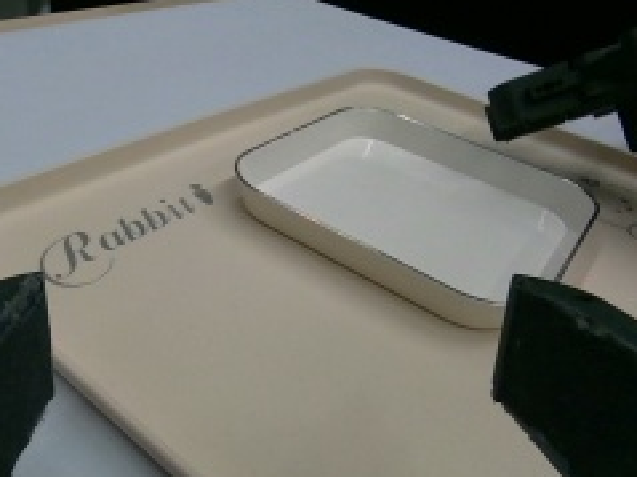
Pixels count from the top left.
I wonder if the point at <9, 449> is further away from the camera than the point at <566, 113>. No.
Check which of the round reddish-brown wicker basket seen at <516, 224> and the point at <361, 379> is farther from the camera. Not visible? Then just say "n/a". n/a
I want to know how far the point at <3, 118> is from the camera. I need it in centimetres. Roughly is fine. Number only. 32
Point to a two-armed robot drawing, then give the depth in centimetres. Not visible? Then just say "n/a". n/a
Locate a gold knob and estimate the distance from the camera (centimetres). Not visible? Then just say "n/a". n/a
